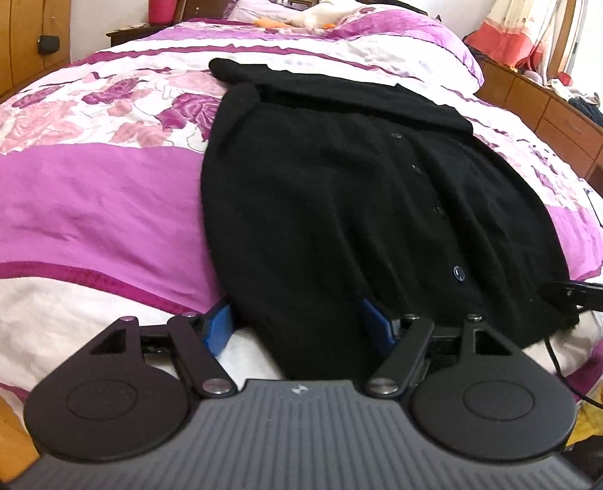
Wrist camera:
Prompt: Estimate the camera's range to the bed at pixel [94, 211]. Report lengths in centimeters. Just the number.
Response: 14.8

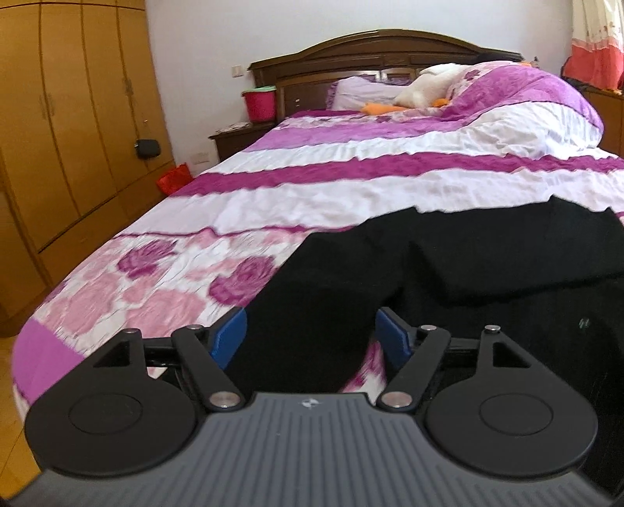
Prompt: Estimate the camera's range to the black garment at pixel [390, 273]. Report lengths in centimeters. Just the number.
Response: 26.4

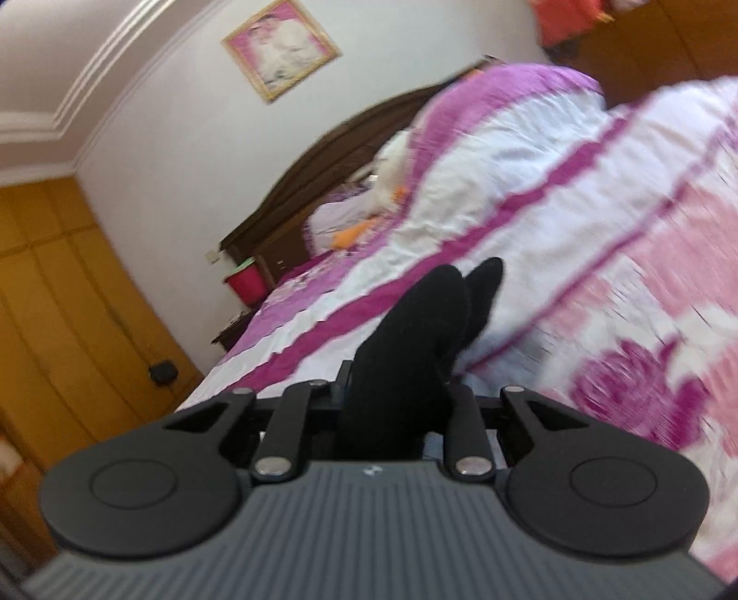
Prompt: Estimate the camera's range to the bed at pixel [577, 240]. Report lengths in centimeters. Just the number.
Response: 28.7

